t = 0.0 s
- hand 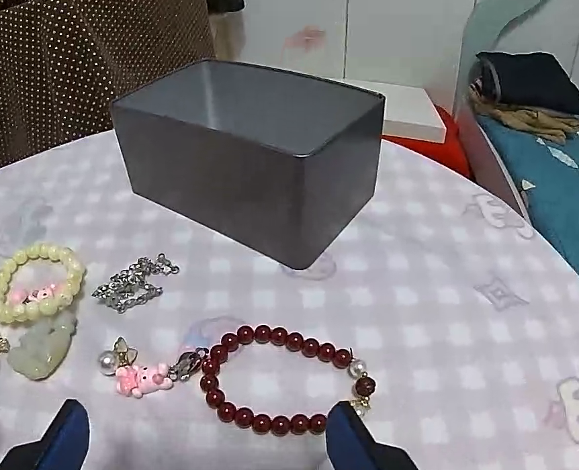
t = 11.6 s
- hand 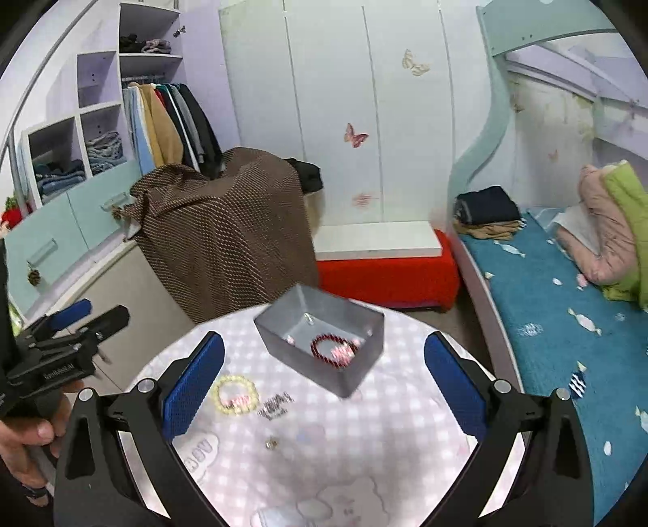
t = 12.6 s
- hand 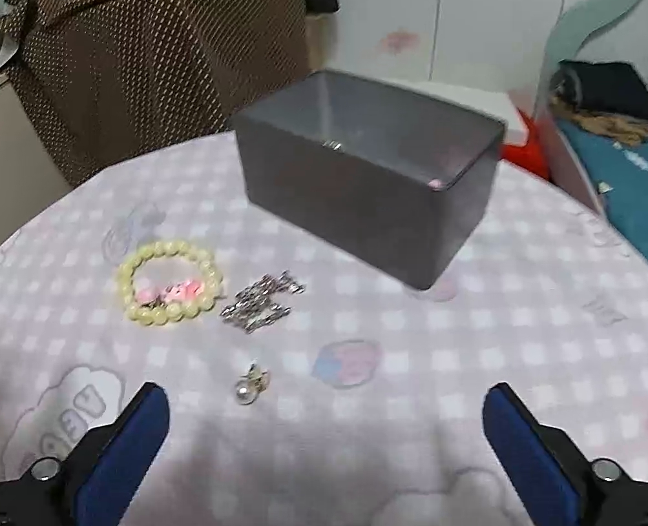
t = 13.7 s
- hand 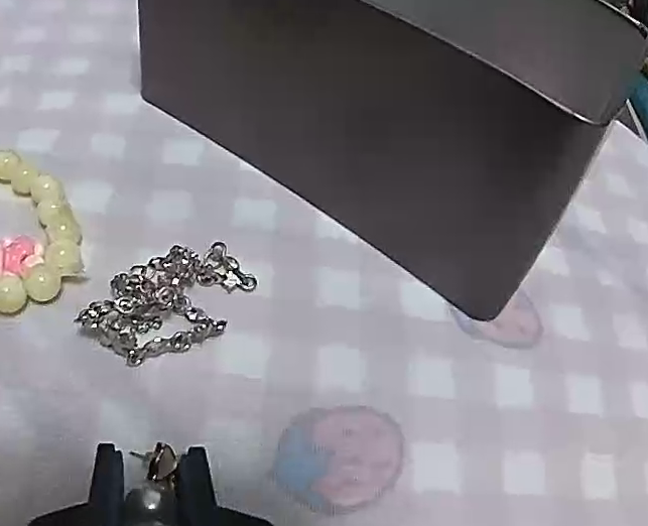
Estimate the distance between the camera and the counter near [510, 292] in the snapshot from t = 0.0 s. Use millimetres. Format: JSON {"value_mm": 212}
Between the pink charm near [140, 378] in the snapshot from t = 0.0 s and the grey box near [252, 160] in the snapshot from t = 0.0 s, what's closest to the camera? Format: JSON {"value": "pink charm"}
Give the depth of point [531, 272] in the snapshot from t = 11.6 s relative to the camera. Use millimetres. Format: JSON {"value_mm": 751}
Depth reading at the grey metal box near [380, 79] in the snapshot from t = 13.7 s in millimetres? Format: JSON {"value_mm": 148}
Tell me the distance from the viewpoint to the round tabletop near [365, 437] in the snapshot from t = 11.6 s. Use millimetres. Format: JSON {"value_mm": 221}
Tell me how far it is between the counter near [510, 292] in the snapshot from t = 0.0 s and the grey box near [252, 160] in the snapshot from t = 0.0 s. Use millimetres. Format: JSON {"value_mm": 158}
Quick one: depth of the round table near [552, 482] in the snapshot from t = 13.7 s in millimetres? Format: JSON {"value_mm": 143}
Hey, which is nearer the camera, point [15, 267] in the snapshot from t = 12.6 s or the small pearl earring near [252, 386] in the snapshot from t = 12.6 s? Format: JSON {"value": "small pearl earring near [252, 386] in the snapshot from t = 12.6 s"}
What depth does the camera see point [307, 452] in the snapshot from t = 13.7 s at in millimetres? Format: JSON {"value_mm": 136}
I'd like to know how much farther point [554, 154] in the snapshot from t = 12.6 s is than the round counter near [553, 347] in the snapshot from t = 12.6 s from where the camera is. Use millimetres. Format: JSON {"value_mm": 821}
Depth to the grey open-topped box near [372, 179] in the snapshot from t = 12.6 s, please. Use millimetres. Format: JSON {"value_mm": 186}
